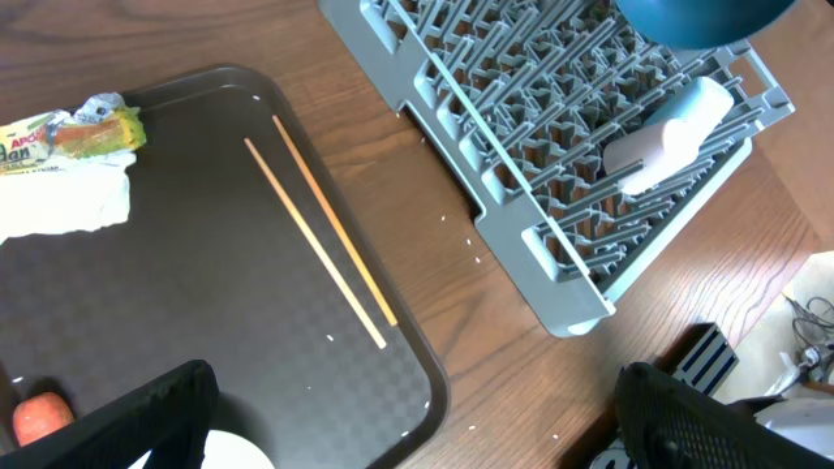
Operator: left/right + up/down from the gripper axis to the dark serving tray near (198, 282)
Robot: 19.2 centimetres to the left; 12.5 centimetres down
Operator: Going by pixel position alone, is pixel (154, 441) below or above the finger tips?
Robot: below
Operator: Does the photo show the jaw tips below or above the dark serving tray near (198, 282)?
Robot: below
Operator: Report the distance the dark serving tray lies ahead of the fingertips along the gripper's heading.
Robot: 23.8 centimetres
